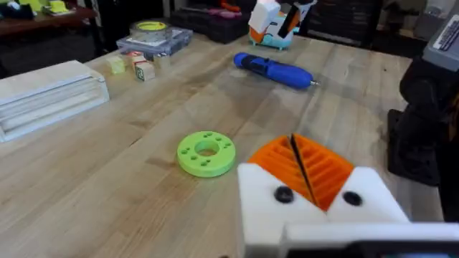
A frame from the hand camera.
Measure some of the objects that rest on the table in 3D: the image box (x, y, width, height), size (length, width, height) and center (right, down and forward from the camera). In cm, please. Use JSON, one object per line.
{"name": "green plastic ring", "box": [177, 131, 59, 47], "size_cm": [8.4, 8.4, 2.0], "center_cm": [-3.3, 4.1, 39.6]}

